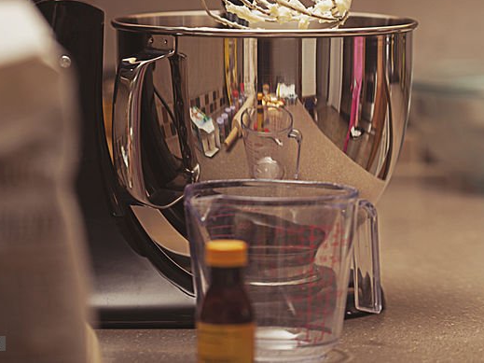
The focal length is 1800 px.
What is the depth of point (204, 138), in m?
1.29
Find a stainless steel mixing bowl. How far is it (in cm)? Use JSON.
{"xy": [232, 74], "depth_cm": 128.0}
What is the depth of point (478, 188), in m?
1.98
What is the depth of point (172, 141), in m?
1.30
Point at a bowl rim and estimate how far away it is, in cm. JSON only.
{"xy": [275, 32], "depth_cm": 127.5}
